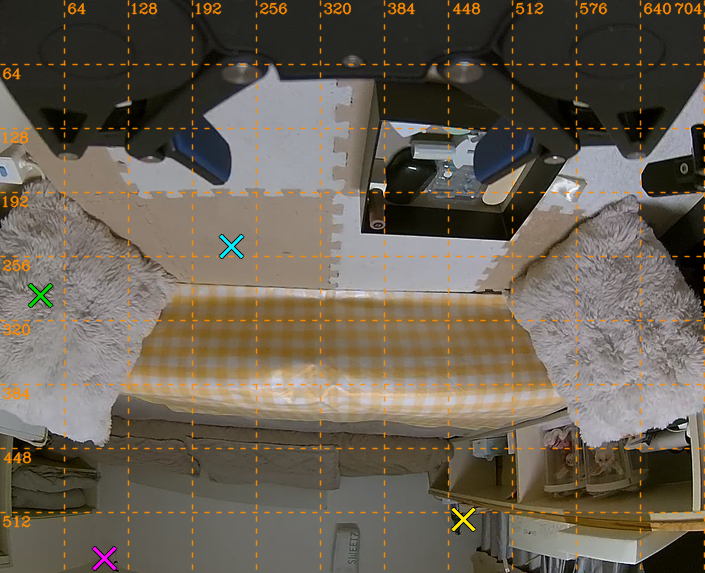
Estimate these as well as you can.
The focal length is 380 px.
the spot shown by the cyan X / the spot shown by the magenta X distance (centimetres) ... 227.3
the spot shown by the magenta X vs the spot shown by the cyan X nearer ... spot shown by the cyan X
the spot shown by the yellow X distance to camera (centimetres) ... 178.8
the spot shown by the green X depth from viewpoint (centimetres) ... 40.7
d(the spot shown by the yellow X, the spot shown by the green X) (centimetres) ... 218.0
